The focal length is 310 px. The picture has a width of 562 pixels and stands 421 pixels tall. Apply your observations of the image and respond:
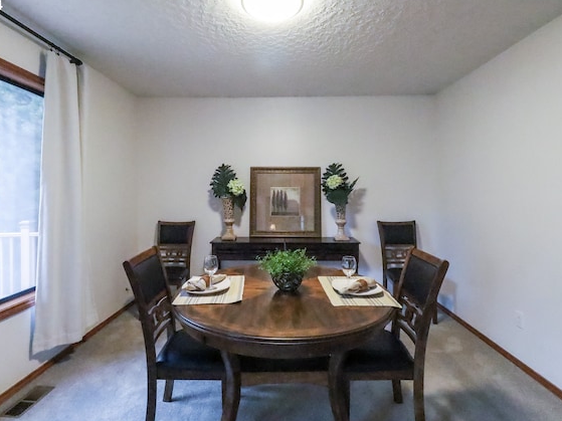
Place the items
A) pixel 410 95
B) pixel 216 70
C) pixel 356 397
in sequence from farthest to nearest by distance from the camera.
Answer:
1. pixel 410 95
2. pixel 216 70
3. pixel 356 397

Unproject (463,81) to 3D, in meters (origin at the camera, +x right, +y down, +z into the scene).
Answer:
(1.76, -1.24, 3.01)

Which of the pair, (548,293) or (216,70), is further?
(216,70)

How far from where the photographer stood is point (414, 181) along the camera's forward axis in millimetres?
3626

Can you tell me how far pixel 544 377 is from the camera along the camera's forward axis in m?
2.10

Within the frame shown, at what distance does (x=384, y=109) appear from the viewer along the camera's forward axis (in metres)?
3.61

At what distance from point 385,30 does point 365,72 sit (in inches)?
29.3

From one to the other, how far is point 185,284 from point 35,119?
75.2 inches

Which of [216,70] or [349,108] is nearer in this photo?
[216,70]

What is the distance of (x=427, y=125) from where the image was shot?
3.60m

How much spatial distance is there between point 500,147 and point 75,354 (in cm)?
379

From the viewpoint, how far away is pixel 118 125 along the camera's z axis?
3.22 meters

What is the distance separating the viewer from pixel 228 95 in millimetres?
3536

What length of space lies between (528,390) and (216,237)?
9.56 ft

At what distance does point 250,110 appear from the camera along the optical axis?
3.62 m

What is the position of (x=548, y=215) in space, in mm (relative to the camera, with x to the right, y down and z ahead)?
(1797, 33, 2107)

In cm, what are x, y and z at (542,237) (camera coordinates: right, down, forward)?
(180, 19, 215)

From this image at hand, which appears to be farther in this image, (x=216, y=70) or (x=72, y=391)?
(x=216, y=70)

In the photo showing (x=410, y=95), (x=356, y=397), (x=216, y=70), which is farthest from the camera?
(x=410, y=95)

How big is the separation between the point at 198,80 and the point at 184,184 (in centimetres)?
118

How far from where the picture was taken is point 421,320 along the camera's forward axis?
1.52m

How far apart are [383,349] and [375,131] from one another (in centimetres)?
266

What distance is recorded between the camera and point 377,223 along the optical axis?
350 centimetres
